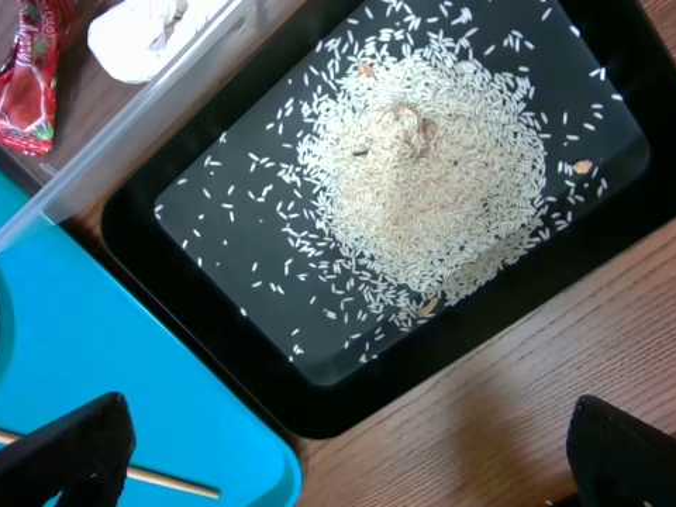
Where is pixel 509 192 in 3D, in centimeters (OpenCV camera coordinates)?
(9.7, -3.5, 25.6)

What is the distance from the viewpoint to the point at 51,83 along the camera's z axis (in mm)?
245

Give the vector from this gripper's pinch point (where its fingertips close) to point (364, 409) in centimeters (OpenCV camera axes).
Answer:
(1.4, 6.1, 18.6)

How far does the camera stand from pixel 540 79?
23.7 cm

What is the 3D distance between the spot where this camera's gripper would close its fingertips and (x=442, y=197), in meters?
0.187

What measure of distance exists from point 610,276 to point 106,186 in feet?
1.015

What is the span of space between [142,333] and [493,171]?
9.70 inches

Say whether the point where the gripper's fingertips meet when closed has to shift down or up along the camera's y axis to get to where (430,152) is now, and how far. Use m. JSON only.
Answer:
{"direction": "up", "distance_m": 0.090}

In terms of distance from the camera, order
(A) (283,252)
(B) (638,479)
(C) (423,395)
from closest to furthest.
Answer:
(B) (638,479) → (A) (283,252) → (C) (423,395)

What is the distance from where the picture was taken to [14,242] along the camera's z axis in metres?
0.296

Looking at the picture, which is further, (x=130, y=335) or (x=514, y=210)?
(x=130, y=335)

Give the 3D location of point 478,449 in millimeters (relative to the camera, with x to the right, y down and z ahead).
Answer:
(99, 138, 318)

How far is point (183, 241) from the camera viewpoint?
11.23 inches

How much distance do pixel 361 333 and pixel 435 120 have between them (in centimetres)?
13.8

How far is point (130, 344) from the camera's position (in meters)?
0.313

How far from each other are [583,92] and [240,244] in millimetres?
211

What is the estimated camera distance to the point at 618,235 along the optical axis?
23.8 cm

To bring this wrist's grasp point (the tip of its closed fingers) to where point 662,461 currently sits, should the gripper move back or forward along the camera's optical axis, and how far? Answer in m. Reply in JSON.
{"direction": "back", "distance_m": 0.028}

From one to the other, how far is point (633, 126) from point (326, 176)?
0.556 feet

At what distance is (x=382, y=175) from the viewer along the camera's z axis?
0.259 meters

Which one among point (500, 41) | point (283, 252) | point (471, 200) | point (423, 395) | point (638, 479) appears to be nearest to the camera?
point (638, 479)

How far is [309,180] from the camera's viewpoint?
26.5 centimetres

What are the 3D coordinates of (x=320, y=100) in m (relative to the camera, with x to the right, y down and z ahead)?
(-0.010, -0.084, 0.250)

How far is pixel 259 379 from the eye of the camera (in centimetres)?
28.3

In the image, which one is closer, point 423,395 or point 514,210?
point 514,210

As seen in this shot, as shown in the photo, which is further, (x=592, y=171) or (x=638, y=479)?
(x=592, y=171)

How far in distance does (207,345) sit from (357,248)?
10.4 cm
